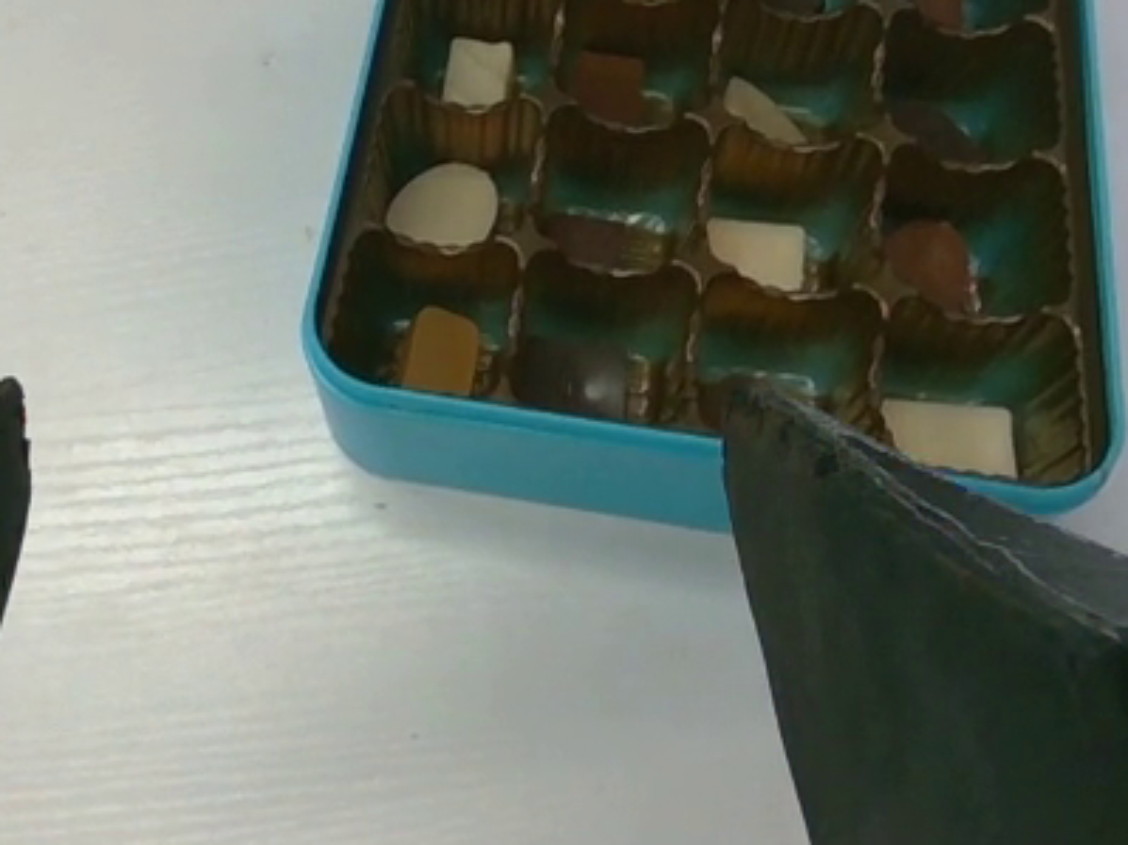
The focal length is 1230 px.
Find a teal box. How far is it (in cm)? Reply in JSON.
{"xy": [727, 159], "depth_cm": 32.1}
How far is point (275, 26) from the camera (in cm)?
39.5
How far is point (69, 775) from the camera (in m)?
0.297
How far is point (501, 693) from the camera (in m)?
0.299
